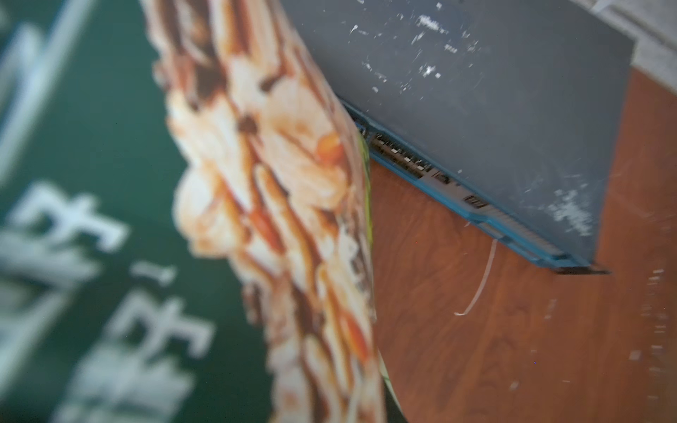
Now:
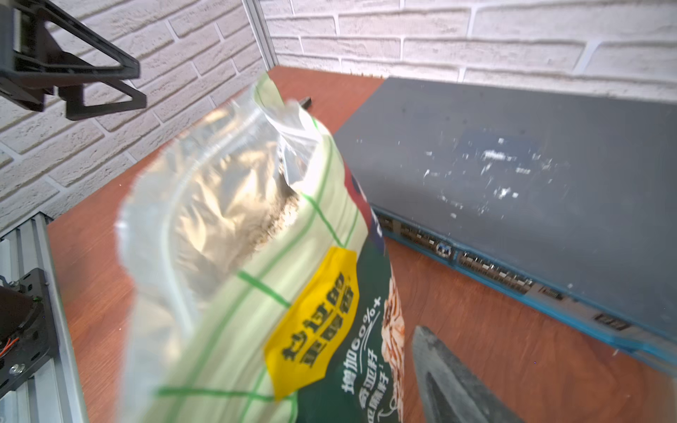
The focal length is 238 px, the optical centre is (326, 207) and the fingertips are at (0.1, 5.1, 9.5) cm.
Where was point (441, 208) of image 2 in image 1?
[363, 79]
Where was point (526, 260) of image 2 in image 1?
[432, 145]
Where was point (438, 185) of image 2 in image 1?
[364, 48]
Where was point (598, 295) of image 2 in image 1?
[476, 179]
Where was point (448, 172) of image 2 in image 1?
[378, 34]
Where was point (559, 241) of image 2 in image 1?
[460, 130]
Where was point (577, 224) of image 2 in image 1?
[478, 112]
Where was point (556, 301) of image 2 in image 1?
[443, 185]
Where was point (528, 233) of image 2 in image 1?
[439, 118]
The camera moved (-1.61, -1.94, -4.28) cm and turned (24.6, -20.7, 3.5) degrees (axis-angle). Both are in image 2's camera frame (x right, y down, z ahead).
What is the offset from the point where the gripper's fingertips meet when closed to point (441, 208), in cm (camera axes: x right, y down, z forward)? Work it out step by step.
Same point in image 1: (363, 79)
Lens distortion: small, but non-square pixels can throw off triangulation
Depth by eye: about 26.4 cm
Right of the camera = (x - centre x) * depth / focal length = (441 - 326) * 26.4 / 238 = 12.8 cm
Down from the camera = (y - centre y) * depth / focal length = (208 - 207) * 26.4 / 238 = 0.1 cm
Offset = (right, down, depth) - fingertips = (12.8, 0.1, 26.4) - (0.1, 5.1, 9.5) = (12.7, -5.0, 16.9) cm
Would the fingertips close on that exact spot? no
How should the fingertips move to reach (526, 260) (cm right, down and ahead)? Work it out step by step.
Same point in image 1: (432, 145)
Lens distortion: small
Without the rotation = (432, 145) rotated by (-24.6, 20.7, -3.5) degrees = (554, 236)
Disparity in x = 554 - 526 = 28 px
Pixels from centre = 554 - 326 = 228 px
Depth = (focal length * move right - pixels from centre * move ahead) / disparity = (238 * (-1.61) - 228 * (-4.28)) / 28 = (-383.18 - (-975.84)) / 28 = 592.66 / 28 = 21.2 cm
Right of the camera: about 17.9 cm
Down from the camera: about 4.4 cm
Offset = (right, down, depth) - fingertips = (17.9, 4.4, 21.2) - (0.1, 5.1, 9.5) = (17.8, -0.7, 11.7) cm
Would the fingertips close on that exact spot? no
